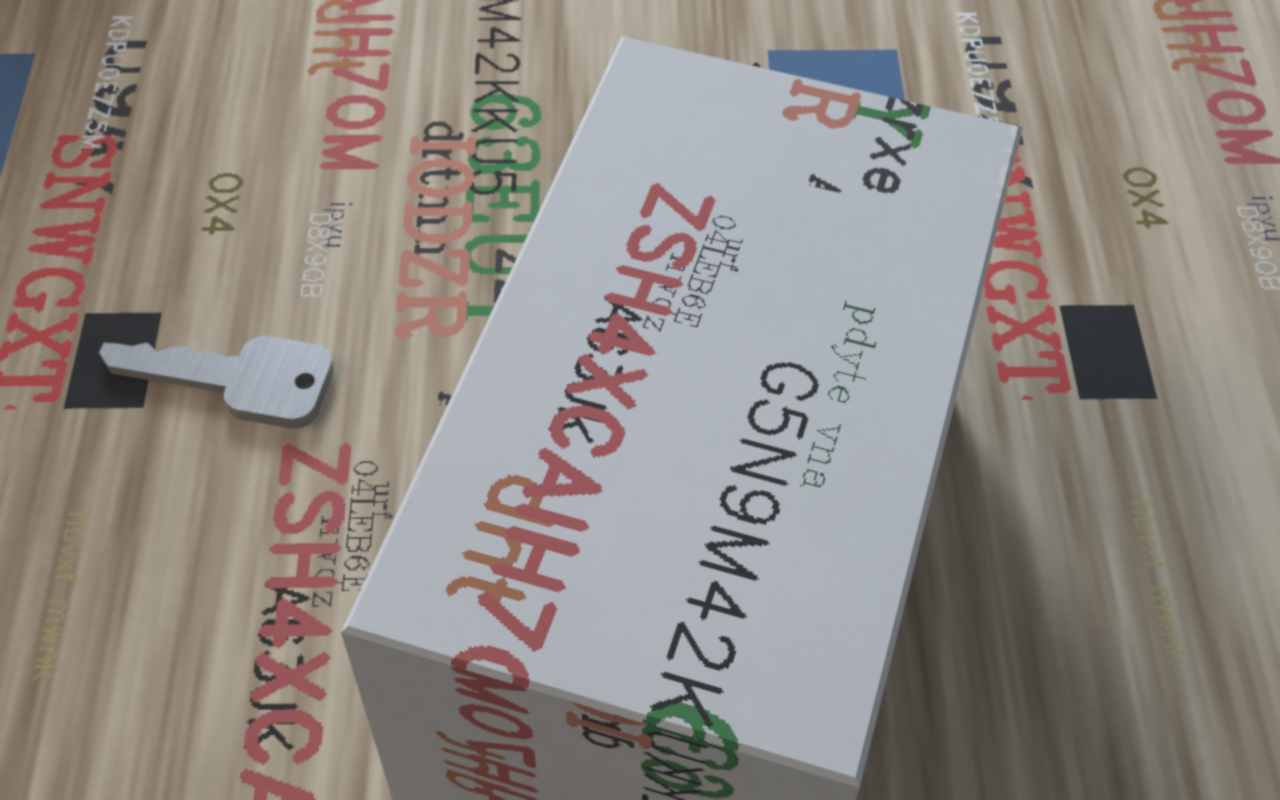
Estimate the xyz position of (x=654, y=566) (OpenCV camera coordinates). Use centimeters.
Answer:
(0.2, 2.2, 20.9)

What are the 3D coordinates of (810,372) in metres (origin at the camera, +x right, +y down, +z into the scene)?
(0.024, -0.004, 0.227)

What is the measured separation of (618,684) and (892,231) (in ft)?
0.280

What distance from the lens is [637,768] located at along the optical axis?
20.9 centimetres

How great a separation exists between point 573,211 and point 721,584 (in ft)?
0.221

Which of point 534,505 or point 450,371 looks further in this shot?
point 450,371

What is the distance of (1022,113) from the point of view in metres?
0.360

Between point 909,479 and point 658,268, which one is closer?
point 909,479

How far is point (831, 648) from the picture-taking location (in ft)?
0.663

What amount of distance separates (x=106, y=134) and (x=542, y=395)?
175 millimetres

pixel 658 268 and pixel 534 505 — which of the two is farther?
pixel 658 268

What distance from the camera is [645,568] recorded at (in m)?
0.208

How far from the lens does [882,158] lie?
251 millimetres

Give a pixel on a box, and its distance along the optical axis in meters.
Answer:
(688, 450), 0.219 meters

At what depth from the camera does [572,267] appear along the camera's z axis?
238 mm

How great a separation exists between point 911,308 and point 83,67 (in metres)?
0.221

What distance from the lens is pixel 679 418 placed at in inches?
8.75

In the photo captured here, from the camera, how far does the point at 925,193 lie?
24.7 cm
